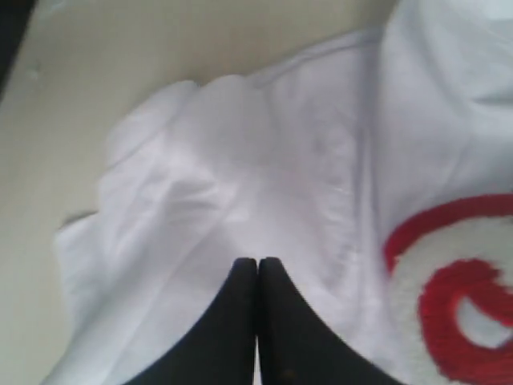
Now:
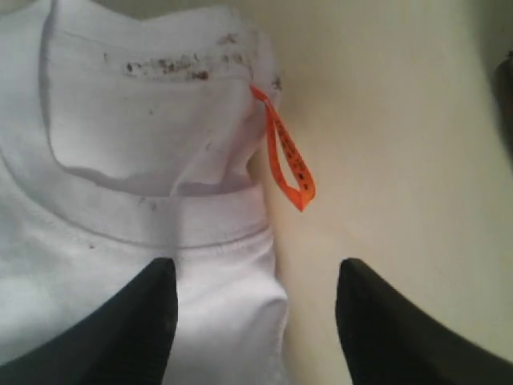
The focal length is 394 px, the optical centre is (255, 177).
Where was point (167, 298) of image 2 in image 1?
on the gripper
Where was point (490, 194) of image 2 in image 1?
out of view
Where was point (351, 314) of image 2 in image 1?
on the gripper
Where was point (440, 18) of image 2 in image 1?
out of view
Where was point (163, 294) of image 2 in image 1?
on the gripper
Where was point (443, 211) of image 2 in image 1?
out of view
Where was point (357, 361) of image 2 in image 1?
on the gripper
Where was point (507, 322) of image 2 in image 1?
out of view
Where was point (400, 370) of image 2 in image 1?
on the gripper
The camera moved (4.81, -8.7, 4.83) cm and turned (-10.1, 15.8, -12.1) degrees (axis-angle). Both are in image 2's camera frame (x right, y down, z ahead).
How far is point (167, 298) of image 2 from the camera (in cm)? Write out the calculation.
In image 1: it moves with the camera, so can't triangulate
Depth by eye ≈ 10.6 cm
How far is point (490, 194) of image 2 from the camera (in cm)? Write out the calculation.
In image 1: out of view, so can't triangulate
Depth by eye ≈ 19.9 cm
